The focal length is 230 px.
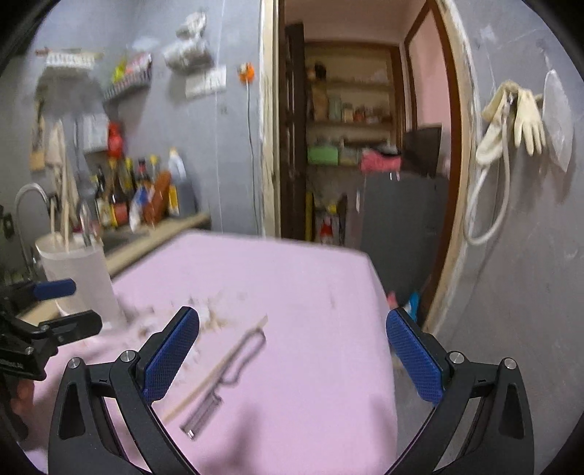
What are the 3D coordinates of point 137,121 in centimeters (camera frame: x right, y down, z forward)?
(-67.3, -54.3, 71.2)

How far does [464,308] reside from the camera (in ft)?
2.32

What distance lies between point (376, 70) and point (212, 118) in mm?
1728

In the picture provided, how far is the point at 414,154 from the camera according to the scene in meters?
1.15

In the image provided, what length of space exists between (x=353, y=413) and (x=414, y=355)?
0.427ft

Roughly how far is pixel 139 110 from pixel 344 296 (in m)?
1.07

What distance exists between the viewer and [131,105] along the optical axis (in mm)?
688

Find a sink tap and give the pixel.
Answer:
(34, 186)

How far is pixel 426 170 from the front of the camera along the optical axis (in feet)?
3.29

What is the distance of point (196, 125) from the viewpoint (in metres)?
0.68

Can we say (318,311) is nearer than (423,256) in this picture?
Yes

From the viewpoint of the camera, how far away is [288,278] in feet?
1.24

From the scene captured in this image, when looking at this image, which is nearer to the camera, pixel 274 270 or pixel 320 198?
pixel 274 270

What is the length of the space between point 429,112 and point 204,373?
65.35 inches

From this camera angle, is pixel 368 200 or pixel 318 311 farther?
pixel 368 200

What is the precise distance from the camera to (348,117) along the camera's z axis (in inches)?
65.47

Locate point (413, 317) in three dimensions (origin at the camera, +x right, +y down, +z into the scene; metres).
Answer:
(0.621, 0.367, 0.964)

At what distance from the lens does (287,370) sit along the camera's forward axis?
20.6cm

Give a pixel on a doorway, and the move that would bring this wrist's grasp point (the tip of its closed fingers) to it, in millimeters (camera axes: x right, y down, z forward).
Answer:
(358, 146), offset (577, -856, 1578)
